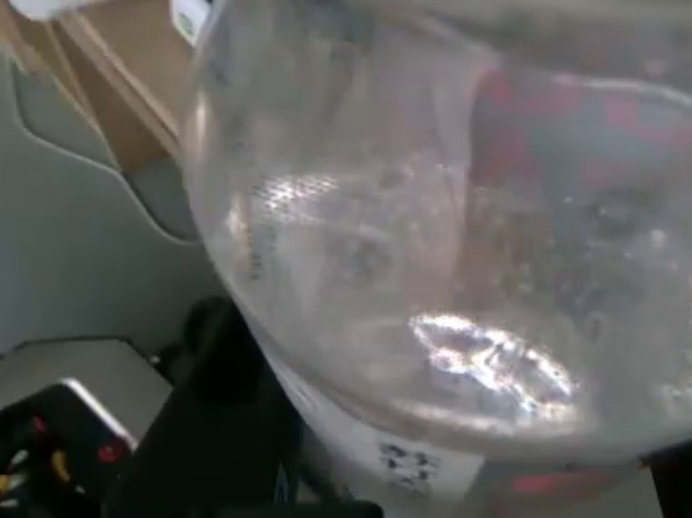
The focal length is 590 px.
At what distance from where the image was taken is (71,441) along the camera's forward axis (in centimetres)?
84.2

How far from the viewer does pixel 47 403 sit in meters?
0.859

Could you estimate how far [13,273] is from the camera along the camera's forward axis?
120.1 centimetres

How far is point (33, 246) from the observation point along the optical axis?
1.230 metres

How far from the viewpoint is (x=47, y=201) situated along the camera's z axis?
1.274 meters

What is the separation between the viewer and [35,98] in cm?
137.7

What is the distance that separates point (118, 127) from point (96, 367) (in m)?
0.488

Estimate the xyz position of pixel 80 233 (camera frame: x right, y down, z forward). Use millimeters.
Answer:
(-536, -52, 1254)

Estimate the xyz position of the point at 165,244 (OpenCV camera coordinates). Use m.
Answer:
(-0.371, -0.031, 1.266)

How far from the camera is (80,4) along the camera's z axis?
55.8 centimetres

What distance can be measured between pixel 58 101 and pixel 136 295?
0.508 metres

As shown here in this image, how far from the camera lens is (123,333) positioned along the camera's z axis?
3.856ft

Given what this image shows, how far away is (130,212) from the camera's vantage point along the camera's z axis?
128.9 cm

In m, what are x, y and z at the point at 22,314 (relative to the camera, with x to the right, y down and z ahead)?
(-0.604, 0.105, 1.171)
